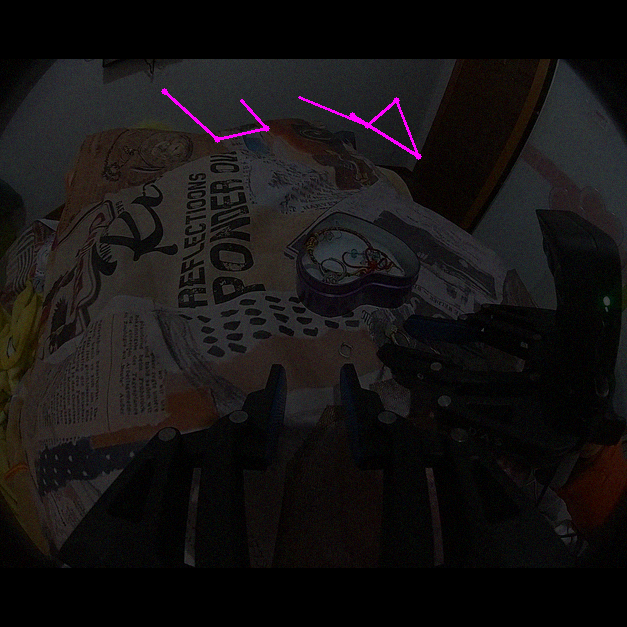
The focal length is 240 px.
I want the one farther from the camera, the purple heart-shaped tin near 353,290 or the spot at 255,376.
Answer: the purple heart-shaped tin near 353,290
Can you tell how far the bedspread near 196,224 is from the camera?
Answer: 21.8 centimeters
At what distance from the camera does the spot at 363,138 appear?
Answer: 144.7 centimeters
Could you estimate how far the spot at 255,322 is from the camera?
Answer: 15.8 centimeters
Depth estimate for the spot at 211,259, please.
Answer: 18.4 centimeters
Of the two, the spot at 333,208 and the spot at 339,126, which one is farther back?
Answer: the spot at 339,126
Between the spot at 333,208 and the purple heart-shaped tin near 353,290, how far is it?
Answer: 15.1 centimeters
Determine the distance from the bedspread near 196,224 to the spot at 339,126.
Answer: 160.8 centimeters
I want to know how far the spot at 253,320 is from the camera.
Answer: 15.9 centimeters
